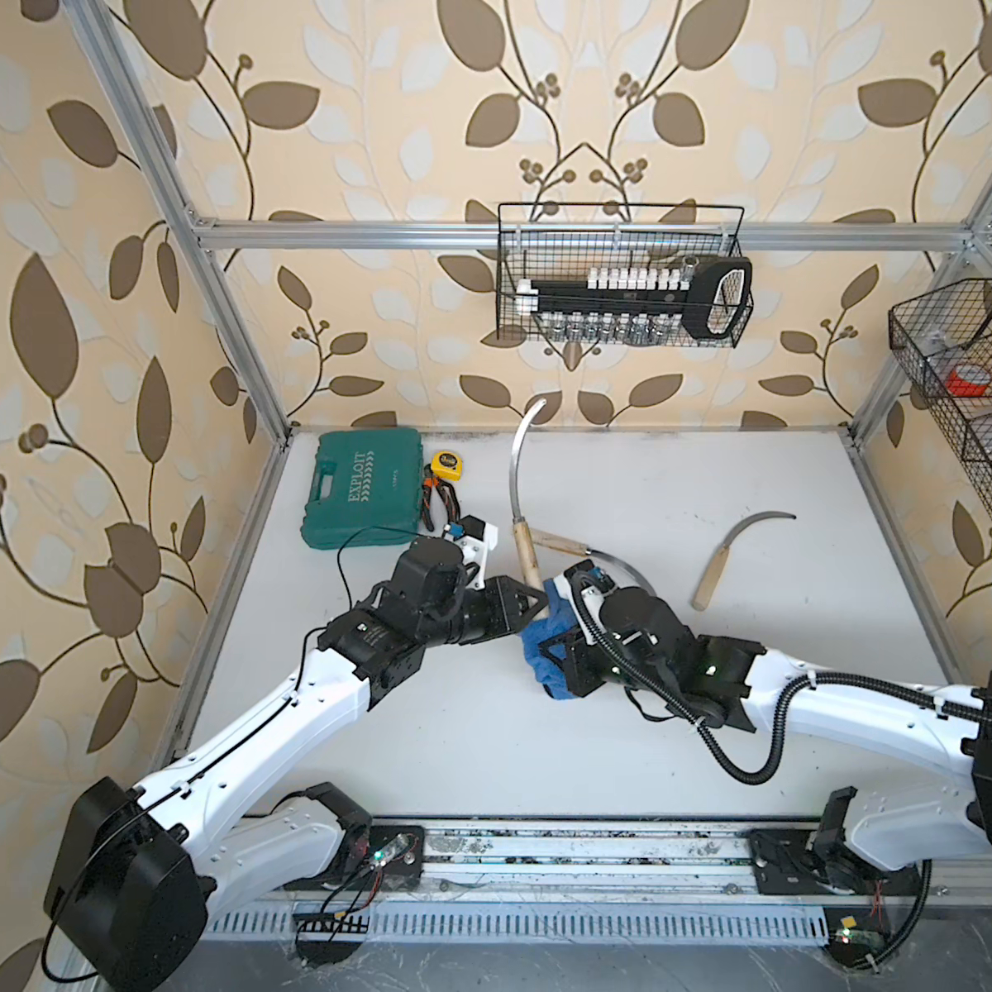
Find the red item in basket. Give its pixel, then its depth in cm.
(956, 385), 82.5 cm
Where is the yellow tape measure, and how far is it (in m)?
(446, 464), 1.151 m
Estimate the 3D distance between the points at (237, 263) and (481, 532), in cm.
65.3
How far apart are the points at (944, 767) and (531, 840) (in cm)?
50.8
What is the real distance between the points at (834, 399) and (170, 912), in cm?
125.3
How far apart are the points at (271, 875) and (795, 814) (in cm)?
63.0
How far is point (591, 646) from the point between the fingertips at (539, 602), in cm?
10.2
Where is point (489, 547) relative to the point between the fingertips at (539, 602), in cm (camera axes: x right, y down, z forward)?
-6.0, -7.3, -3.8
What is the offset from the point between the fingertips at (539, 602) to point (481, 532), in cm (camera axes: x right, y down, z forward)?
-7.1, -9.1, -3.7
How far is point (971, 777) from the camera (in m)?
0.420
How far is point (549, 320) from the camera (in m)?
0.877
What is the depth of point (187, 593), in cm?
97.6
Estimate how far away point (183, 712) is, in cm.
92.4
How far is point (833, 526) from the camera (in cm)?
109.3
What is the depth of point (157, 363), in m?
0.890
